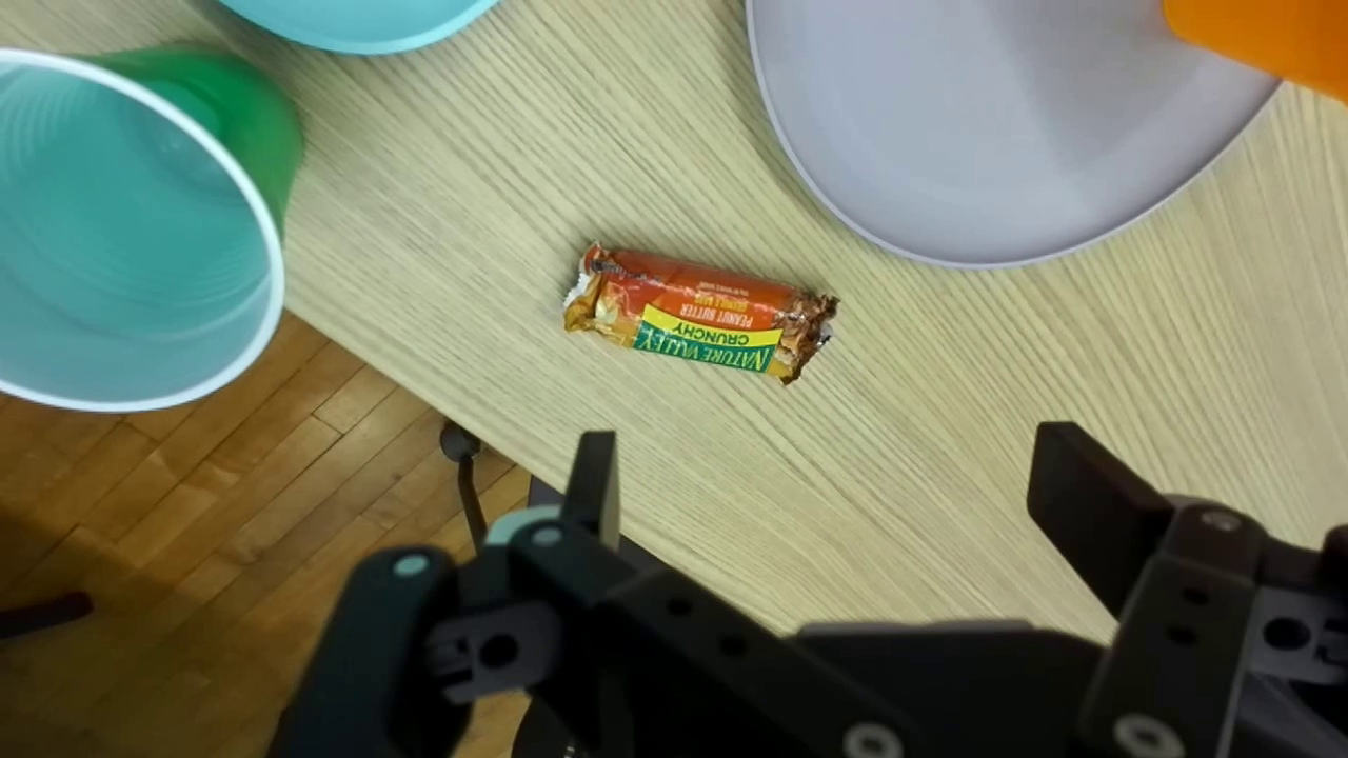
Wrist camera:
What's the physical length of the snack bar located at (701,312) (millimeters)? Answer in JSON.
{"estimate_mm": 118}
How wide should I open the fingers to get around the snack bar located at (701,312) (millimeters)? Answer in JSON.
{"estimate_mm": 42}
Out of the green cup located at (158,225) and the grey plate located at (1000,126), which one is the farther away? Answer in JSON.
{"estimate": "grey plate"}
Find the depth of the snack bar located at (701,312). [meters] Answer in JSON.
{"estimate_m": 0.34}
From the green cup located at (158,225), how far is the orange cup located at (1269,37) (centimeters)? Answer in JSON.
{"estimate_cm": 40}
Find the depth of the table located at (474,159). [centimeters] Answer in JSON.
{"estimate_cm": 31}
